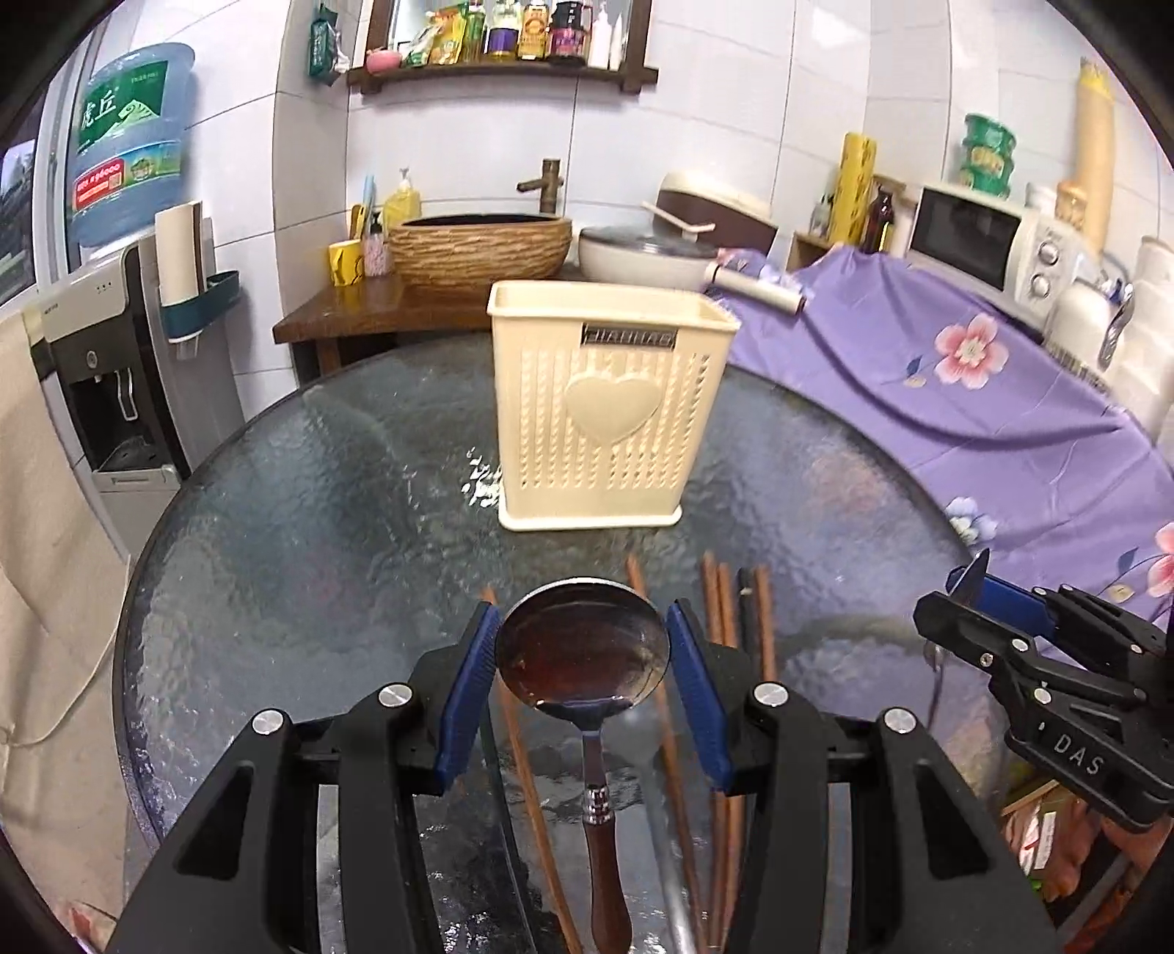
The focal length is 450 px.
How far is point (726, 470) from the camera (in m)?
0.401
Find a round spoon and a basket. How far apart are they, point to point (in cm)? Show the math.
Round spoon: pixel (583, 645), depth ≈ 11.0 cm
Basket: pixel (605, 410), depth ≈ 26.2 cm
Offset in the image plane ≈ 8.8 cm
Depth offset = 26.2 - 11.0 = 15.2 cm
Total distance = √(offset in the image plane² + depth offset²) = √(8.8² + 15.2²) = 17.6 cm
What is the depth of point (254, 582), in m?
0.248
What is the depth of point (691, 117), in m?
0.870
